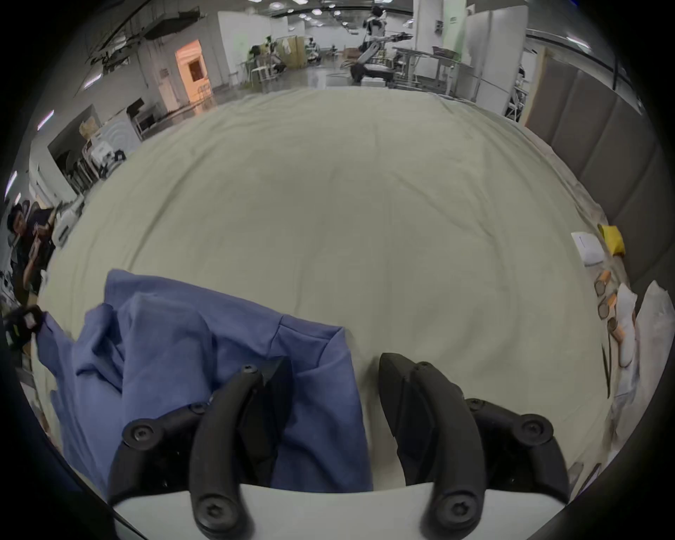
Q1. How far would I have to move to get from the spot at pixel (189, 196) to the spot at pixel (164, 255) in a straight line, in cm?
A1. ~8.2 cm

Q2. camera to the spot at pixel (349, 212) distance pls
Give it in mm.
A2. About 151 mm.

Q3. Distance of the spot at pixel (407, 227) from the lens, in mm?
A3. It's about 142 mm away.

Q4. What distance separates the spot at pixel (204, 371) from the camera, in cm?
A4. Somewhere near 9.9 cm.

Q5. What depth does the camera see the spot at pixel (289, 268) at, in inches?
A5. Estimated at 5.1 in.

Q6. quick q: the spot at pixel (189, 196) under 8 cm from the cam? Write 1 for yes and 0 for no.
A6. 0

